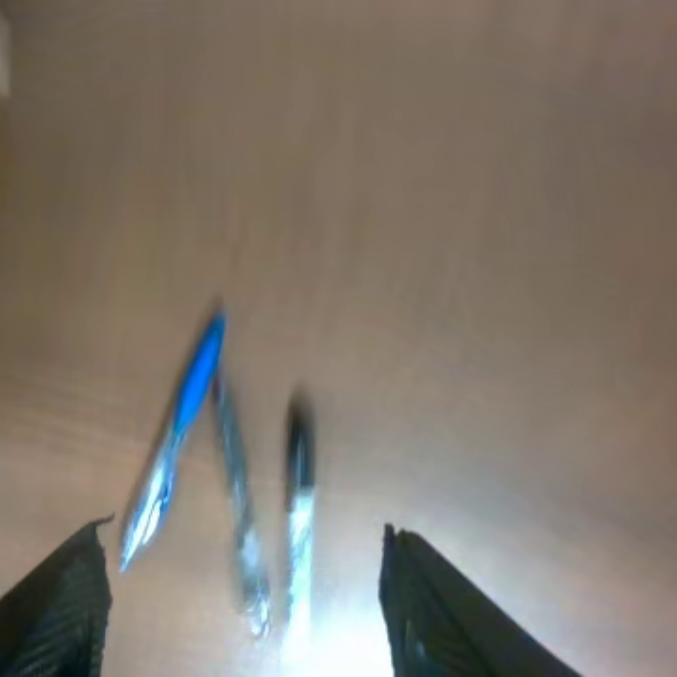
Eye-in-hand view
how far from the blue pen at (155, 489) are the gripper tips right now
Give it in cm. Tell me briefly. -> It's 25.1 cm.
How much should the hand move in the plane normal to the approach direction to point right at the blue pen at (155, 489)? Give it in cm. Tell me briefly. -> You'd move 5.3 cm to the left and 14.5 cm down.
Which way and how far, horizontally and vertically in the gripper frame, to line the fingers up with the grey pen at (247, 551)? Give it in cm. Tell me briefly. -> It's 0.2 cm to the left and 17.8 cm down.
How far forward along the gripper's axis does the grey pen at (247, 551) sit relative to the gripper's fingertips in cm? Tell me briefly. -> About 18.6 cm along the axis.
